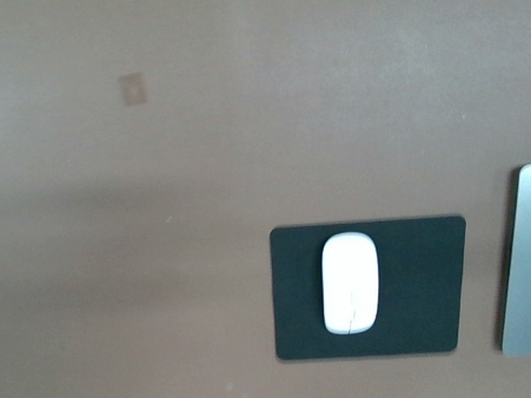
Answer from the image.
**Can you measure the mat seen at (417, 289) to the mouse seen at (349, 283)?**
About 0.08 m, straight-line.

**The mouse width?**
Just about 0.06 m.

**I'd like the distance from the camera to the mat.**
Depth: 0.50 m.

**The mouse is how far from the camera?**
The camera is 0.48 m from the mouse.

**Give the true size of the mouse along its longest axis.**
Approximately 0.11 m.

